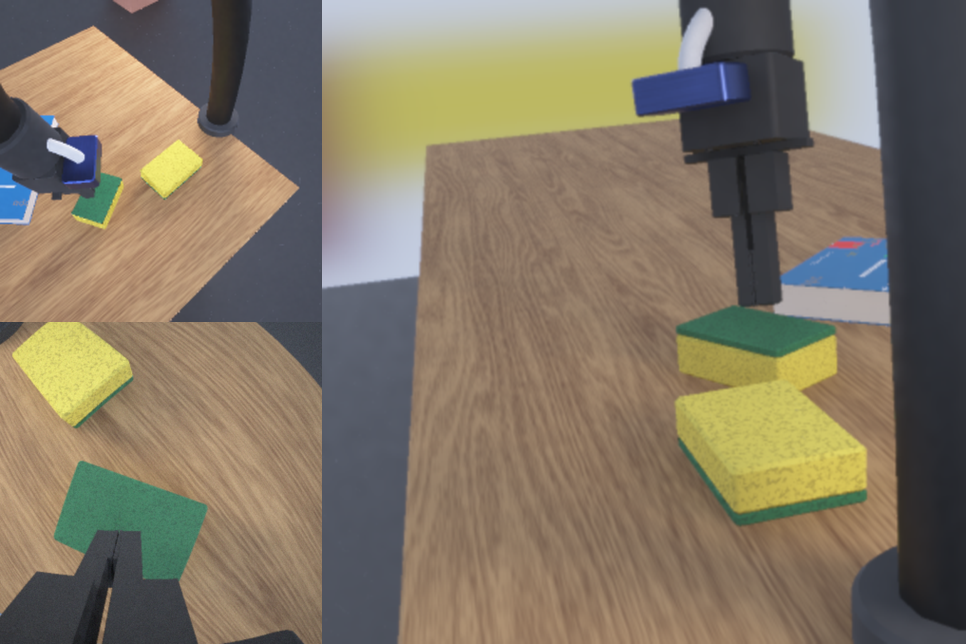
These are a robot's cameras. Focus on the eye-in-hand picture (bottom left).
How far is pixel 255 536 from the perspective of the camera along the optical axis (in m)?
0.171

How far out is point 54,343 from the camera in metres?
0.155

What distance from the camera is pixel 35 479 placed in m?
0.177

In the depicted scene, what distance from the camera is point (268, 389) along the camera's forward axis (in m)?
0.179

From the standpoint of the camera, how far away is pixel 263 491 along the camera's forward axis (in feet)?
0.568

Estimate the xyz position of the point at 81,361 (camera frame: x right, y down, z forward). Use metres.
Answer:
(-0.062, -0.097, 0.153)

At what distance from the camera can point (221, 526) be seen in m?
0.172

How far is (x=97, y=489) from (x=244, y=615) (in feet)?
0.537

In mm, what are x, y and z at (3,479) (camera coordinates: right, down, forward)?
(-150, -3, 178)

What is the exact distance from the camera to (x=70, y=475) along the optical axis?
177mm

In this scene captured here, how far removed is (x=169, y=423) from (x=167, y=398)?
0.073 feet

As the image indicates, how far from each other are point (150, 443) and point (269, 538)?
12.7 cm

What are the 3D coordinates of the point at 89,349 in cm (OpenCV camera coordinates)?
(-5.6, -10.9, 15.4)

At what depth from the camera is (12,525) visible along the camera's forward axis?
0.175 m

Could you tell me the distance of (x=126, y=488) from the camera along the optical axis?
0.141 m
